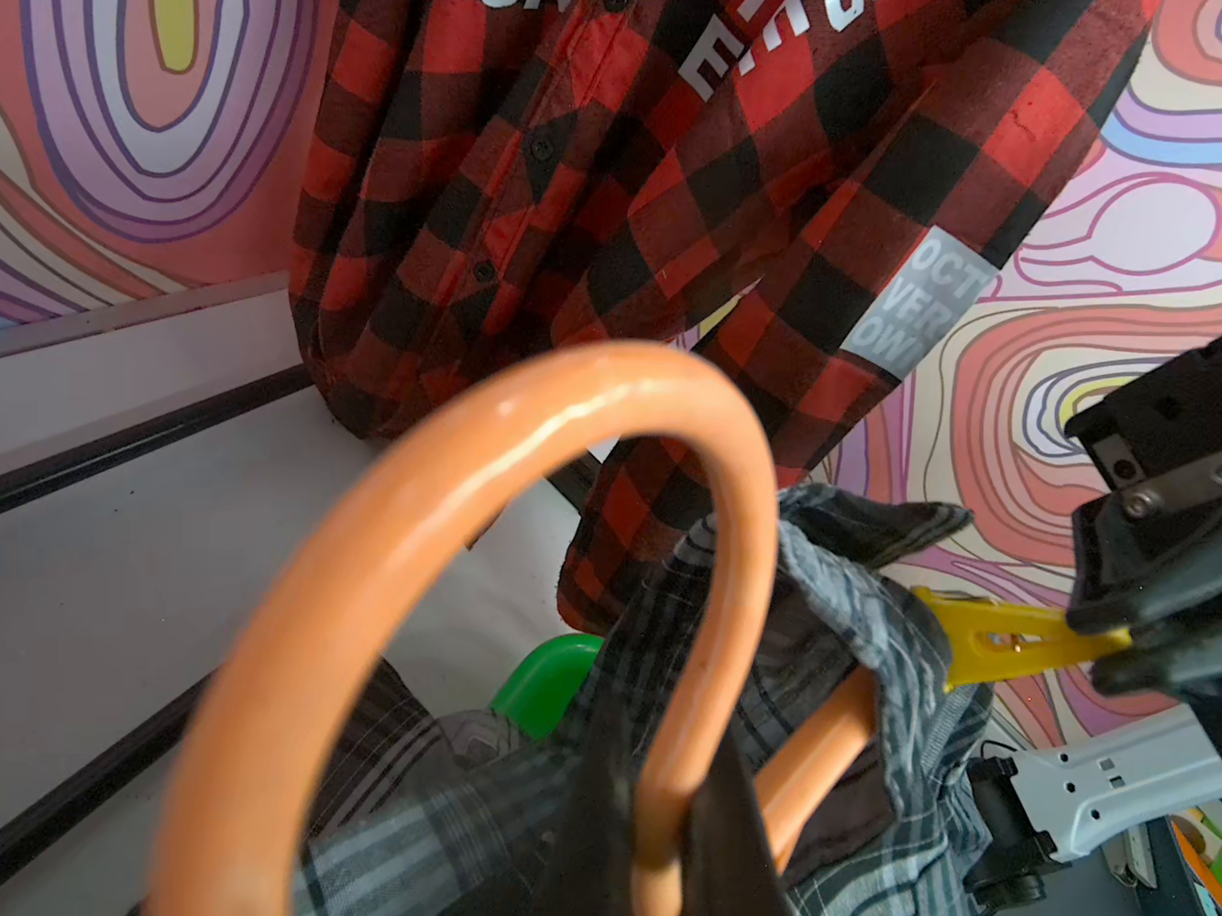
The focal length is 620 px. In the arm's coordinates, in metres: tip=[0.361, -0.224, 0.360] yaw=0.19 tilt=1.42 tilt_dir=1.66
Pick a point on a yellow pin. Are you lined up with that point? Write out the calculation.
Yellow pin: at (990, 643)
Where the gripper would land if lowered straight down: (626, 733)
Error right in the picture ~ 0.098 m
Error up in the picture ~ 0.039 m
Picture right, in the arm's axes = (cos(yaw), sin(yaw)) = (cos(0.19), sin(0.19)) = (0.982, 0.189)
Picture up, in the arm's axes = (-sin(yaw), cos(yaw)) = (-0.189, 0.982)
Move = error right * picture right + error up * picture up = 0.098 * (0.982, 0.189) + 0.039 * (-0.189, 0.982) = (0.089, 0.057) m
Target = tip + move = (0.361, -0.224) + (0.089, 0.057) = (0.450, -0.167) m
Distance to move = sqrt(0.089**2 + 0.057**2) = 0.106 m
Lined up (within 0.02 m)? 0.106 >= 0.02, so no
